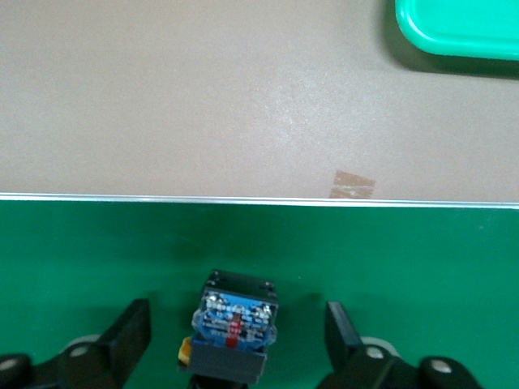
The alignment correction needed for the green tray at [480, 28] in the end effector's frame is 16.2 cm right and 16.8 cm up.
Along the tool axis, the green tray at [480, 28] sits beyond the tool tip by 6.8 cm.
